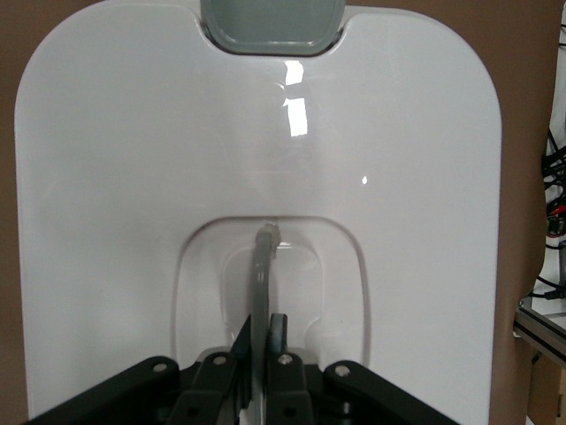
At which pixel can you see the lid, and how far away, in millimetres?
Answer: (133, 177), 154 mm
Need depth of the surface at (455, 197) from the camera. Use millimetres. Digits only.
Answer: 167
